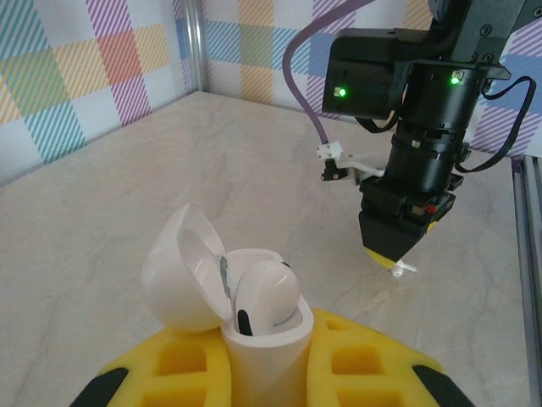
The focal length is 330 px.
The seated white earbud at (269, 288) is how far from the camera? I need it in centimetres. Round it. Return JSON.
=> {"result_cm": 7}
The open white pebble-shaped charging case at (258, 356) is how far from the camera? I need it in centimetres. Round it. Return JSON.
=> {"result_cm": 6}
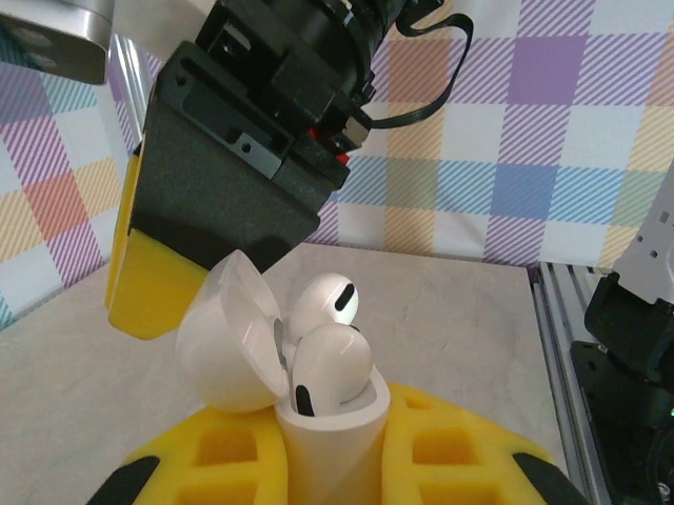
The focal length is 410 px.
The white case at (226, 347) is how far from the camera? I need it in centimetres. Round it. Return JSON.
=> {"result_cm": 6}
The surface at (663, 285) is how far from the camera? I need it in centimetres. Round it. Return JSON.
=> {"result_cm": 31}
